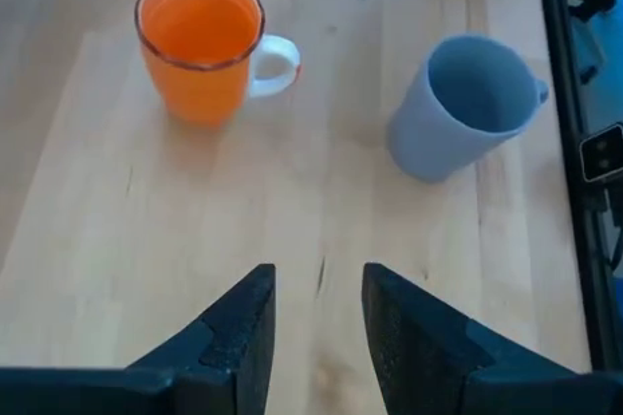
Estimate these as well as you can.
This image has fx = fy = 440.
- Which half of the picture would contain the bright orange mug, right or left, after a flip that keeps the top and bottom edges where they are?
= right
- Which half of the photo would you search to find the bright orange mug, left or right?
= left
